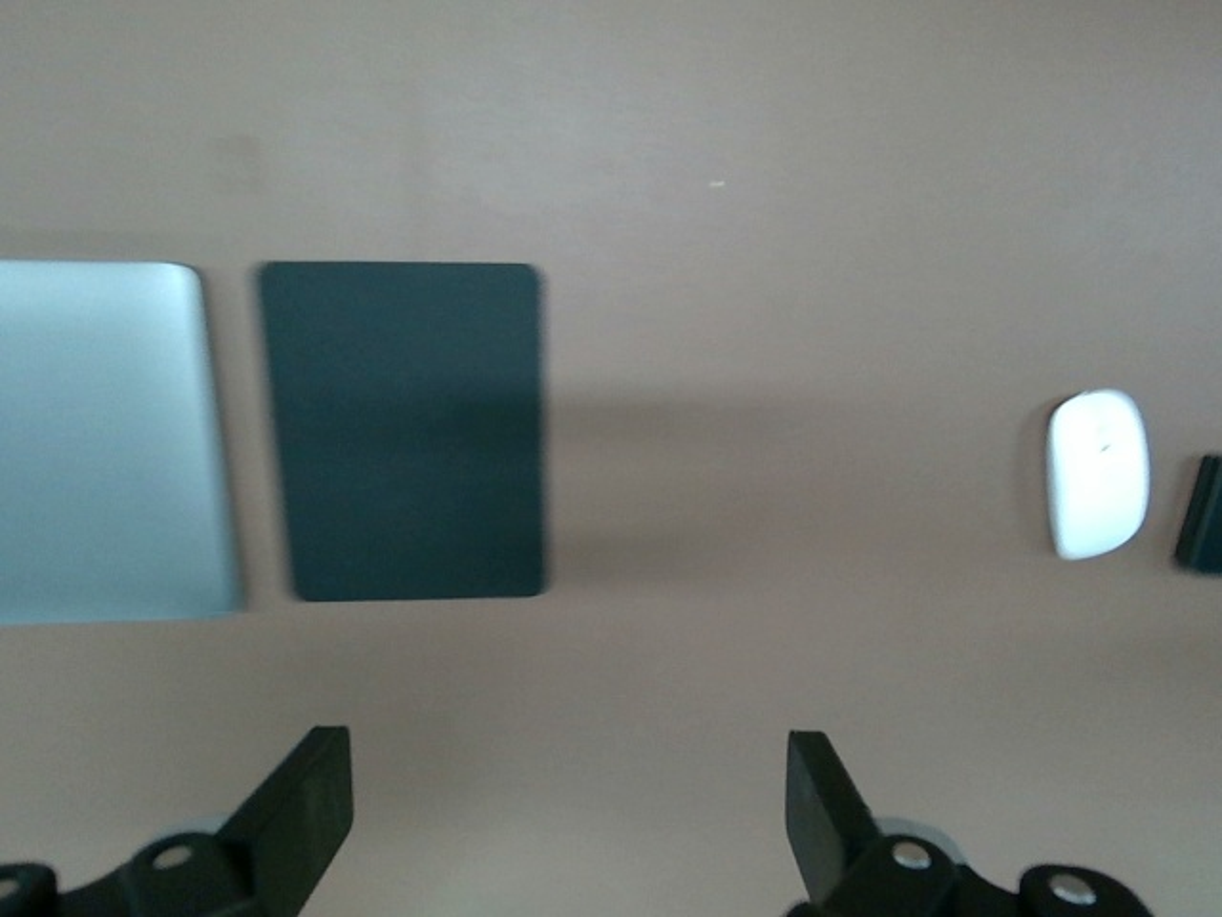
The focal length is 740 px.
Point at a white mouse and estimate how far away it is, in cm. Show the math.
Position in the image: (1096, 430)
Opposite edges: (1049, 474), (1148, 474)
Apparent size = 1148 - 1049 = 99 px
Physical size ≈ 6.4 cm
Depth = focal length · physical size / apparent size = 740 · 6.4 / 99 = 47.8 cm
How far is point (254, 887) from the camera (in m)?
0.113
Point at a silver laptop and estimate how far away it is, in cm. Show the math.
Position in the image: (117, 530)
Opposite edges: (120, 264), (120, 618)
Apparent size = 618 - 264 = 354 px
Physical size ≈ 21.2 cm
Depth = focal length · physical size / apparent size = 740 · 21.2 / 354 = 44.3 cm
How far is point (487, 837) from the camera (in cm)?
52.5
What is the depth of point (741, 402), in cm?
45.9
